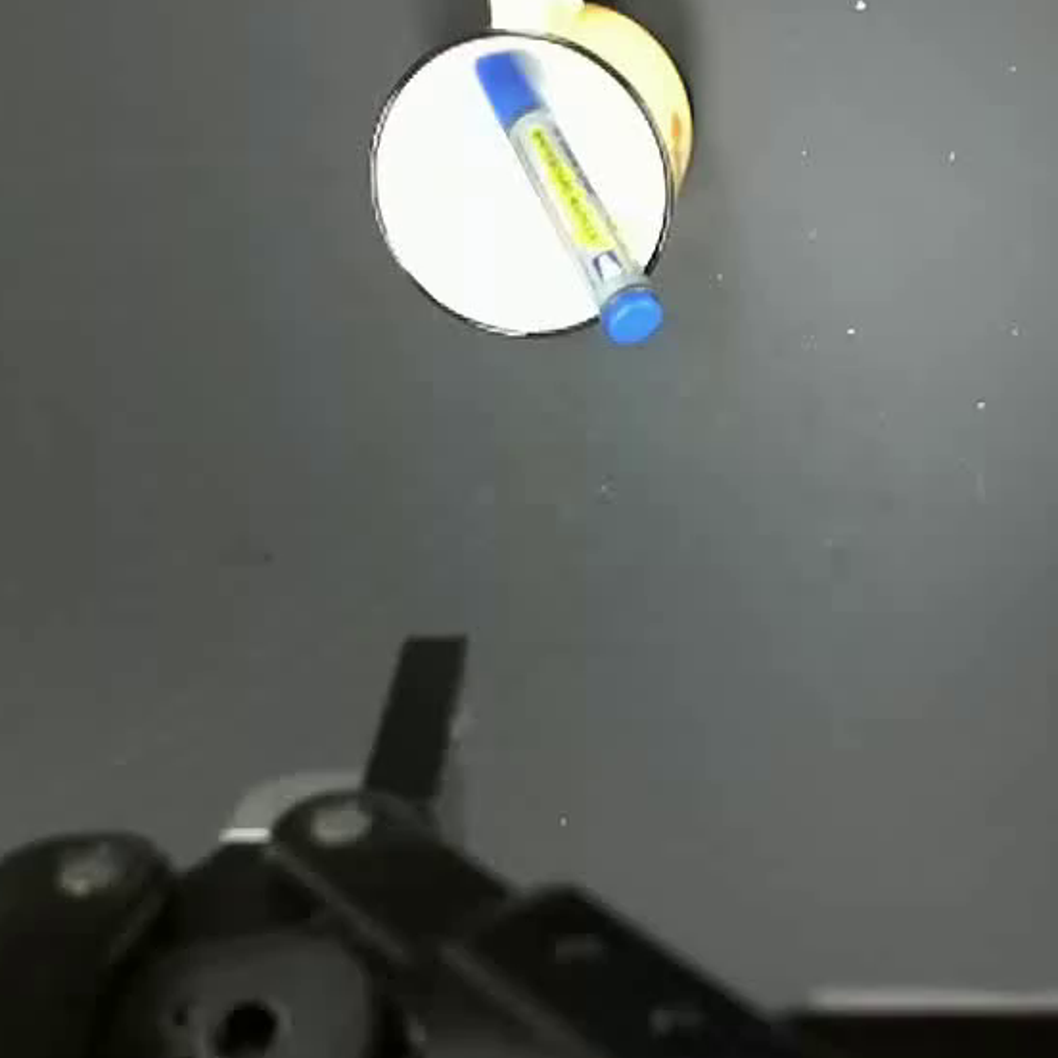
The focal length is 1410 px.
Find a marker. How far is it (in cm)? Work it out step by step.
Location: (616, 282)
Opposite edges: (499, 53), (645, 340)
Apparent size = sqrt((645 - 499)^2 + (340 - 53)^2) = 322 px
True size ≈ 9.5 cm
Distance = focal length * true size / apparent size = 1410 * 9.5 / 322 = 41.6 cm
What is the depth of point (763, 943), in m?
0.69
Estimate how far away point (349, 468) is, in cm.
59.5
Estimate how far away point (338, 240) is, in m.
0.55
